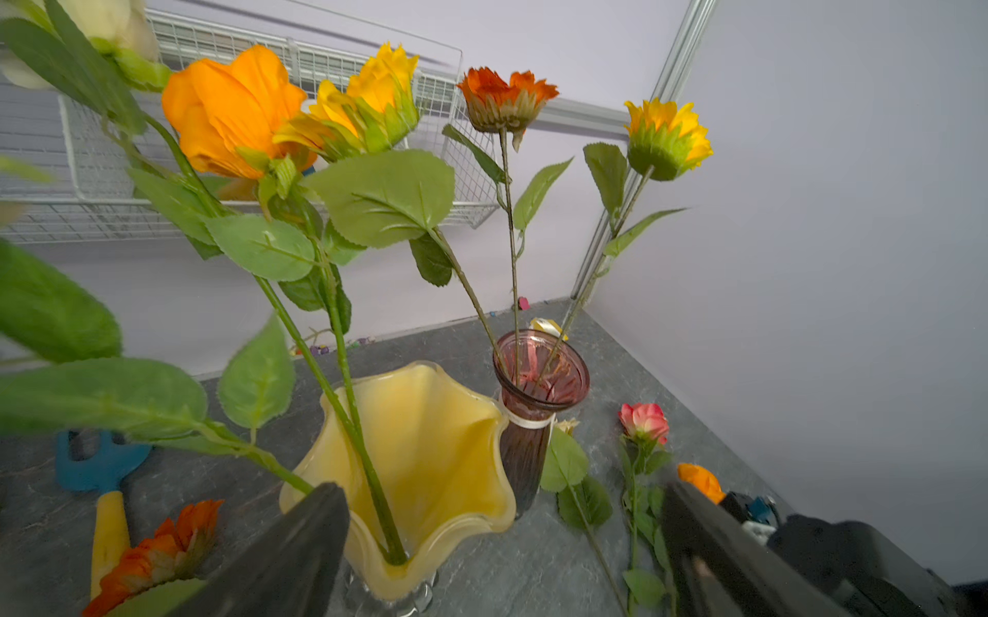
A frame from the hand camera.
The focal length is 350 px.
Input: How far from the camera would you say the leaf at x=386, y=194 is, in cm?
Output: 21.5 centimetres
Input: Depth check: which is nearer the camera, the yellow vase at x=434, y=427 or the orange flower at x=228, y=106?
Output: The orange flower
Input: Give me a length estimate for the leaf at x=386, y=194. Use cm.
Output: 8.0 centimetres
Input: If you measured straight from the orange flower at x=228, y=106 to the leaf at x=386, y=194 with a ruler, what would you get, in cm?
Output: 9.0 centimetres
